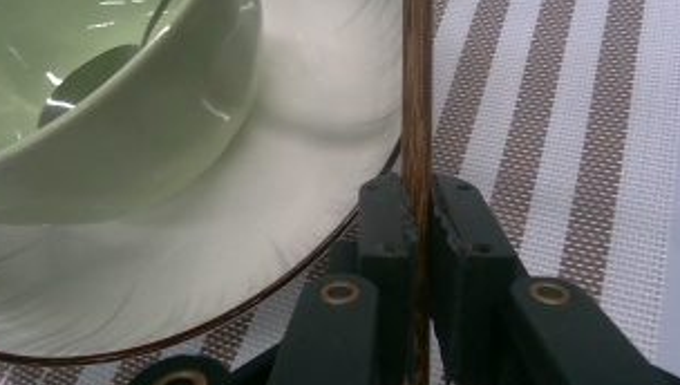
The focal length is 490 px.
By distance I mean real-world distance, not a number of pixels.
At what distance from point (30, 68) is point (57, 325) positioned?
0.322 feet

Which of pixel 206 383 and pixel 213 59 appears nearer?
pixel 206 383

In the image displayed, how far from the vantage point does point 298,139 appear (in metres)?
0.161

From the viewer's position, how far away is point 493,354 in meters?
0.074

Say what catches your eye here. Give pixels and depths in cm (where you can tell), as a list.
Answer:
- thin brown wooden chopstick (414, 54)
- pale green ceramic bowl (68, 66): 18.4 cm

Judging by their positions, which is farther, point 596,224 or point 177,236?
point 177,236

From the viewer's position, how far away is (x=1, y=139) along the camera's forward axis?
0.553 ft

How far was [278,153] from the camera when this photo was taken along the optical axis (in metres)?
0.160

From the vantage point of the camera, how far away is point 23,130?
0.174 meters

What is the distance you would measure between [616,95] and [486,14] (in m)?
0.056

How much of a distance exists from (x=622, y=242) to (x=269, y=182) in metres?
0.105

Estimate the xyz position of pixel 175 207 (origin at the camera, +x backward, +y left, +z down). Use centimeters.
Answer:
(-16.1, 5.3, 0.5)

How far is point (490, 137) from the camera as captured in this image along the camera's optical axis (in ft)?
0.501

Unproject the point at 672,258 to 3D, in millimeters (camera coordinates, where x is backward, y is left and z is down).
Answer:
(-123, -89, 18)

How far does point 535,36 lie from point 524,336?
134 millimetres

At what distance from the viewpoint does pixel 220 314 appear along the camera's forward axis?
0.126 m

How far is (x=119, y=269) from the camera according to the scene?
0.501 ft

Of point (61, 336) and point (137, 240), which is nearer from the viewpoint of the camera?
point (61, 336)
